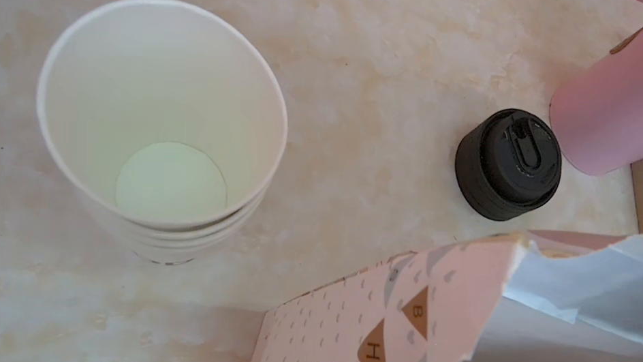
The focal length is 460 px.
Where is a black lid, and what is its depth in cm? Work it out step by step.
Pixel: (507, 157)
Opposite edges: (460, 188), (556, 140)
Apparent size = sqrt((556 - 460)^2 + (188 - 140)^2) = 107 px
True size: about 9.2 cm
Distance from the camera = focal length * true size / apparent size = 460 * 9.2 / 107 = 39.6 cm
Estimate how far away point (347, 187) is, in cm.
37.8
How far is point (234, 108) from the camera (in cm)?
22.6
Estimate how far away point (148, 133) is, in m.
0.26
